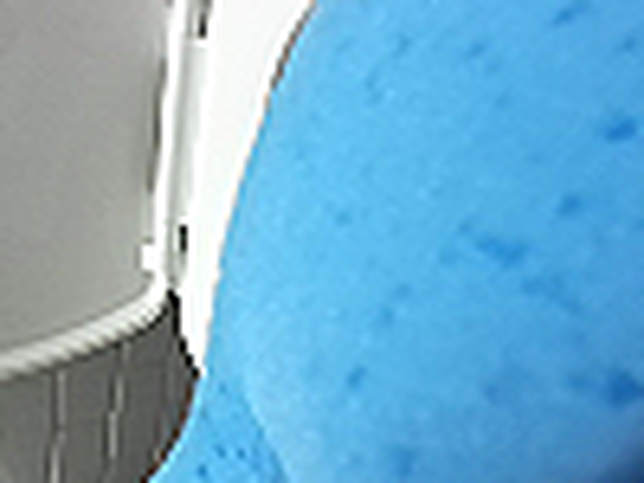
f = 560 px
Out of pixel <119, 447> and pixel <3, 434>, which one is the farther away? pixel <119, 447>
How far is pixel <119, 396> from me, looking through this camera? 0.798 metres
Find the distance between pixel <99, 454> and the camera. 0.811 metres
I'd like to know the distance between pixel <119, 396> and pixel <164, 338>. 0.107 metres
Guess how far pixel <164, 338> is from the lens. 0.811 metres
